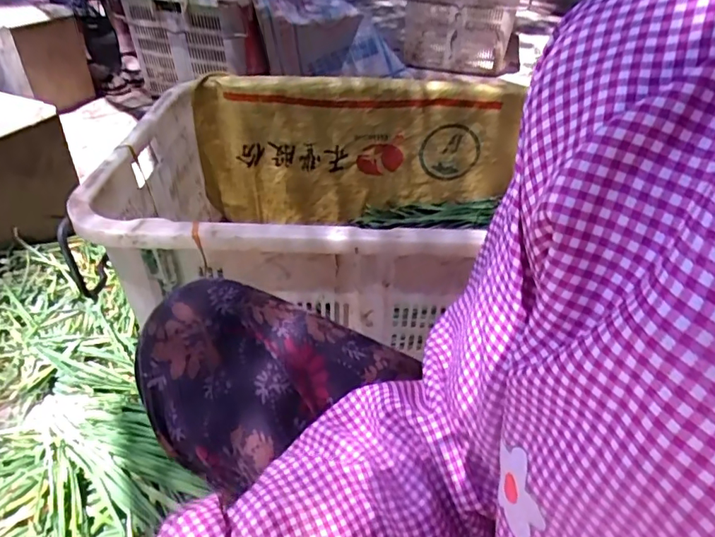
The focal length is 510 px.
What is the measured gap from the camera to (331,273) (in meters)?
0.573

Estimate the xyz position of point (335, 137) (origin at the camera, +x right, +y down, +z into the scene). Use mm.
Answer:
(-39, -239, 921)

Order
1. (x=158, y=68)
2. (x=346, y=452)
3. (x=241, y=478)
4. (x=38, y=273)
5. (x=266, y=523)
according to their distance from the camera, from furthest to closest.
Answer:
1. (x=158, y=68)
2. (x=38, y=273)
3. (x=241, y=478)
4. (x=346, y=452)
5. (x=266, y=523)

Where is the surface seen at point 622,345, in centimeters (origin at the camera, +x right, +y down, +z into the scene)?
(8.0, 2.4, 15.4)

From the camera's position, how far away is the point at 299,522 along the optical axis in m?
0.283

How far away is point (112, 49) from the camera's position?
126.6 cm

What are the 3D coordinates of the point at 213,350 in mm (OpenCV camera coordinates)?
(-102, 58, 358)

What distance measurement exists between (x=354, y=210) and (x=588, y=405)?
34.05 inches

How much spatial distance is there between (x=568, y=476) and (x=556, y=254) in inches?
3.36

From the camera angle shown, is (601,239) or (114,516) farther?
(114,516)

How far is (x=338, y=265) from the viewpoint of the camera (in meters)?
0.551

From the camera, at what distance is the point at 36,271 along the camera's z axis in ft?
2.789

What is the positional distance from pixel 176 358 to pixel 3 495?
40.3cm

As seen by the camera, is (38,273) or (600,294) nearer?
(600,294)

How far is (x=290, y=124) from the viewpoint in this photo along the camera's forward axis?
0.878 meters

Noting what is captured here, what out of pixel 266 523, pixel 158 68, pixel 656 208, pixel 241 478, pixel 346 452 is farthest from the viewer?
pixel 158 68

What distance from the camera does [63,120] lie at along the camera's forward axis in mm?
1269

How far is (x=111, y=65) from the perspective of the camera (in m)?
1.292

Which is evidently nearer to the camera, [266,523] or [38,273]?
[266,523]

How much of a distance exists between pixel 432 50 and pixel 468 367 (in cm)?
228.6

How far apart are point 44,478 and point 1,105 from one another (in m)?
0.598

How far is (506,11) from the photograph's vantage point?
2.260 metres

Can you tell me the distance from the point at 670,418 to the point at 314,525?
0.210 metres
